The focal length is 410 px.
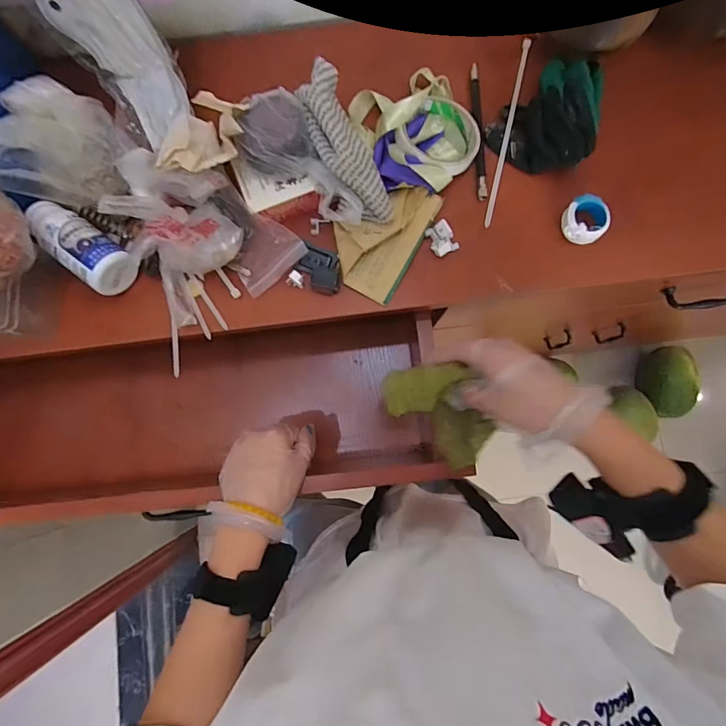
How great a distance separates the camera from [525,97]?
44.6 cm

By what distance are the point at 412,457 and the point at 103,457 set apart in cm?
43.7

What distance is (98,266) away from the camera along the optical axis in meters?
0.393

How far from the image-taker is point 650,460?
0.944 ft

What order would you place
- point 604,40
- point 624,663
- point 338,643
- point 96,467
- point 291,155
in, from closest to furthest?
point 624,663 < point 338,643 < point 291,155 < point 604,40 < point 96,467

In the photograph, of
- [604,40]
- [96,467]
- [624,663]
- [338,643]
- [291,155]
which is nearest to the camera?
[624,663]

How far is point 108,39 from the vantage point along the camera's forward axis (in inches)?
15.20

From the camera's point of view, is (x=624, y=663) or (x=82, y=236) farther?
(x=82, y=236)

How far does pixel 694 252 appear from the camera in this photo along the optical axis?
0.607 meters

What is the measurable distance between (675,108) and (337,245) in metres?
0.577

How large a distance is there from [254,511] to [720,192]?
2.447 ft

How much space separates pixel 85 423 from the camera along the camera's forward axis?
58.7 cm

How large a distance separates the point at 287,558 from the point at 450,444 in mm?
207

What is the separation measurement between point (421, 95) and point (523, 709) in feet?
1.608

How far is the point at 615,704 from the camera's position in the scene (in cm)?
19.7

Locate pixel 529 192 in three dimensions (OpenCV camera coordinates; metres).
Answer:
(0.186, -0.191, 0.452)

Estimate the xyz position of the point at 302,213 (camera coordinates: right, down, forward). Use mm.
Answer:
(-65, -163, 440)

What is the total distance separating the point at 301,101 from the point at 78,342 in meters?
0.343

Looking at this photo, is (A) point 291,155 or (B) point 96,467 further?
(B) point 96,467

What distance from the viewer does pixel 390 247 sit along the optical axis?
1.415 feet

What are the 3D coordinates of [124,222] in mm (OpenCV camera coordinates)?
(-259, -153, 441)

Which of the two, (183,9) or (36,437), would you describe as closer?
(183,9)

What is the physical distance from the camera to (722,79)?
21.60 inches
